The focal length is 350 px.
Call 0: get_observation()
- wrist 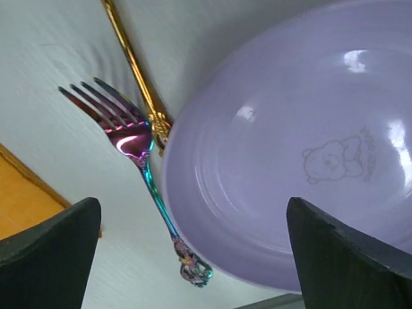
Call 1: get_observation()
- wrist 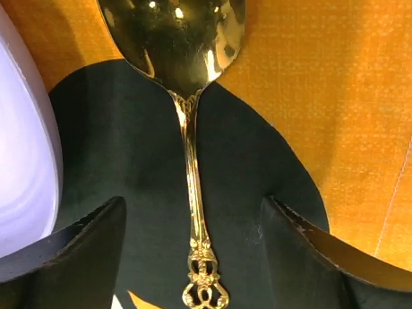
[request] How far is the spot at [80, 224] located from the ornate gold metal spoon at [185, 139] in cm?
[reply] 4.9 centimeters
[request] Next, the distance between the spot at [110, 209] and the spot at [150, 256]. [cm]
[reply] 6.9 centimeters
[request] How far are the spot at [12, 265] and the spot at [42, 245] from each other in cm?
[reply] 1.4 centimeters
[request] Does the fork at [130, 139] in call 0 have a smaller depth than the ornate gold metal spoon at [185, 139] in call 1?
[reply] no
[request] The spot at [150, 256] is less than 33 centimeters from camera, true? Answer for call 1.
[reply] yes
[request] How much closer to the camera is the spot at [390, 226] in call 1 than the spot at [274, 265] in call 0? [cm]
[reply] 11.2 centimeters
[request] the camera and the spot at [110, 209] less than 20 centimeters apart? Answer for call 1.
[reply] yes
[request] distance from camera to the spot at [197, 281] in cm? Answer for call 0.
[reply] 28.8 centimeters
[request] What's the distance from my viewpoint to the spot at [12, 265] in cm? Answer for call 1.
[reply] 7.7 centimeters
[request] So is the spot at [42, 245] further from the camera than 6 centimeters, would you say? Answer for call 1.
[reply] yes
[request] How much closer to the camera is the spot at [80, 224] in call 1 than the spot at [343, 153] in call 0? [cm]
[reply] 9.8 centimeters
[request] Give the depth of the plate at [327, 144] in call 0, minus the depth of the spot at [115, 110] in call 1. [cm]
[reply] 6.7 centimeters
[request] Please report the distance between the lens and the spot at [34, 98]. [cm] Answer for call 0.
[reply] 19.1 centimeters
